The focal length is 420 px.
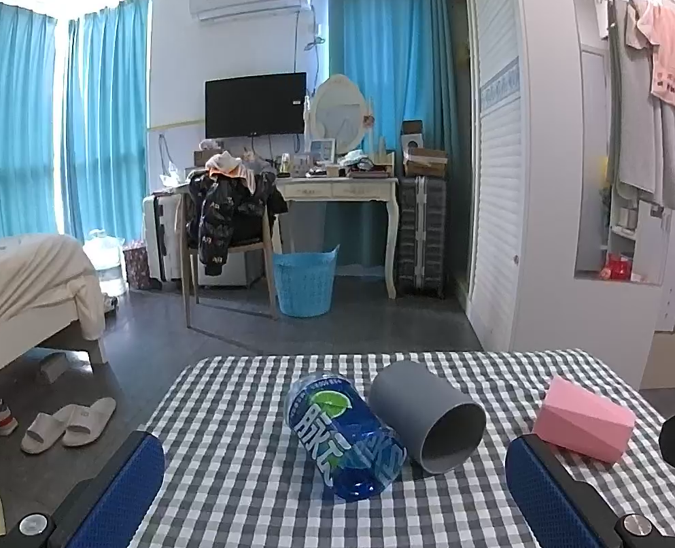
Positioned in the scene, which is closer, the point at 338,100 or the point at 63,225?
the point at 338,100

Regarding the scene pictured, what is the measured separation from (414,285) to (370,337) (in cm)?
69.5

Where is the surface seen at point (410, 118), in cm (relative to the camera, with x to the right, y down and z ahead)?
(48.5, -104.4, 264.2)

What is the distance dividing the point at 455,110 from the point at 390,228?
0.933 m

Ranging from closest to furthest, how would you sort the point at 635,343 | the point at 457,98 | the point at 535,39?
the point at 535,39
the point at 635,343
the point at 457,98

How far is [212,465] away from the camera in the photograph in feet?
1.087

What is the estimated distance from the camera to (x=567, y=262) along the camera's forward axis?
3.955 ft

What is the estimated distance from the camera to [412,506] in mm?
287

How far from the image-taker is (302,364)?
1.732 feet

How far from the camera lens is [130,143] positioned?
3.035m

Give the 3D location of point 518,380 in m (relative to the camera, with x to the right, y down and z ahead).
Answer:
(0.225, 0.127, 0.471)

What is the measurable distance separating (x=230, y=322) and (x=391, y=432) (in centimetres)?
192.4

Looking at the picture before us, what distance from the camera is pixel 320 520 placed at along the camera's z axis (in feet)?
0.898

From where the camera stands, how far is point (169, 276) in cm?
273.6

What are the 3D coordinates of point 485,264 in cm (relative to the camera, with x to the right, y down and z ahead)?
(66.4, -5.3, 181.5)

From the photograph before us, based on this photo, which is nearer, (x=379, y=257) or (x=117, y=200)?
(x=379, y=257)

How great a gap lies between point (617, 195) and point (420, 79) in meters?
1.790

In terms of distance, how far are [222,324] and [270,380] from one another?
169.1cm

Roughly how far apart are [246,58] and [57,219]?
214.1 centimetres

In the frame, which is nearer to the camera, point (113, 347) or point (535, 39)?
point (535, 39)

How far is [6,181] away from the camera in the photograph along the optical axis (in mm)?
2432

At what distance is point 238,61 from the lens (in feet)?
8.799

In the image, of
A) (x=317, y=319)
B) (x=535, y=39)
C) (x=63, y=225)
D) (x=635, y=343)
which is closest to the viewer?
(x=535, y=39)
